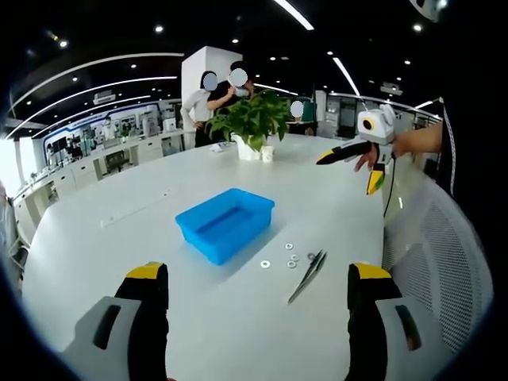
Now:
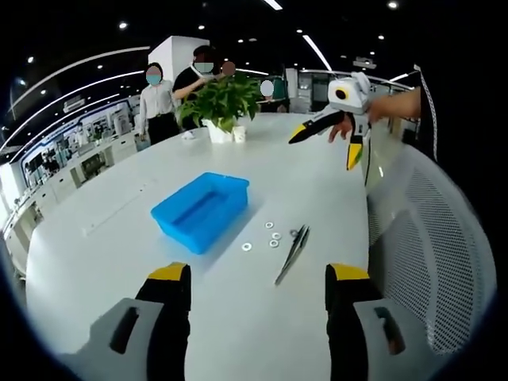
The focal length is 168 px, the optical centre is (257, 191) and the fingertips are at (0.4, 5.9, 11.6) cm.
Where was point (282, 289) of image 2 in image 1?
[295, 307]
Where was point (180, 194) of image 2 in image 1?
[206, 205]
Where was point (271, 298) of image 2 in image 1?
[284, 314]
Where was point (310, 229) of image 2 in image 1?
[327, 254]
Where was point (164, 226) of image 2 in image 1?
[187, 233]
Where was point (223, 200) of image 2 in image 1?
[248, 217]
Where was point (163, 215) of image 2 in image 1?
[187, 222]
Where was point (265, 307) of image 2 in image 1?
[276, 322]
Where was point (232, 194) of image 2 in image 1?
[257, 213]
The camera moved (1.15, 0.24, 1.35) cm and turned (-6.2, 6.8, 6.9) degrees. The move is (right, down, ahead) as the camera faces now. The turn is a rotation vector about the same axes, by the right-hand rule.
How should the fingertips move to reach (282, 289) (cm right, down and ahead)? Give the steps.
Match in image 1: (295, 307)
Lens distortion: too large to triangulate
Depth by eye ≈ 18.9 cm
Right of the camera ≈ 3.2 cm
Down from the camera ≈ 12.7 cm
Offset = (right, down, depth) - fingertips = (3.2, 12.7, 18.9) - (0.4, 5.9, 11.6) = (2.8, 6.8, 7.3) cm
Between the fingers? no
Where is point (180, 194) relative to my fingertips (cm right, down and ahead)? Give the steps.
Match in image 1: (206, 205)
Lens distortion: small
Without the rotation = (206, 205) rotated by (6.2, -6.8, -6.9) degrees = (185, 195)
Disparity in x = 185 - 180 = 5 px, too small to triangulate
Depth by eye ≈ 31.6 cm
Right of the camera ≈ -15.7 cm
Down from the camera ≈ 0.7 cm
Offset = (right, down, depth) - fingertips = (-15.7, 0.7, 31.6) - (0.4, 5.9, 11.6) = (-16.1, -5.2, 20.0) cm
Between the fingers? no
